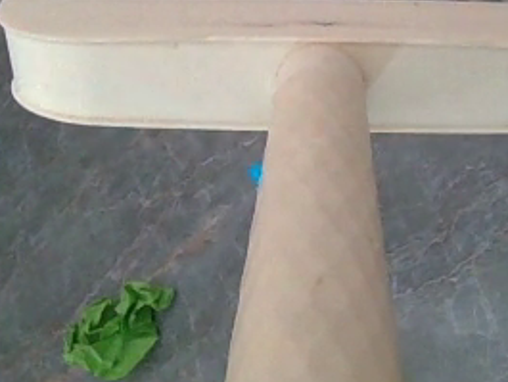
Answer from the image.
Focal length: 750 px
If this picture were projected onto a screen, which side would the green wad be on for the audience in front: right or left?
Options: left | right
left
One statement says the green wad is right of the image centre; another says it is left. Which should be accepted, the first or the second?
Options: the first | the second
the second
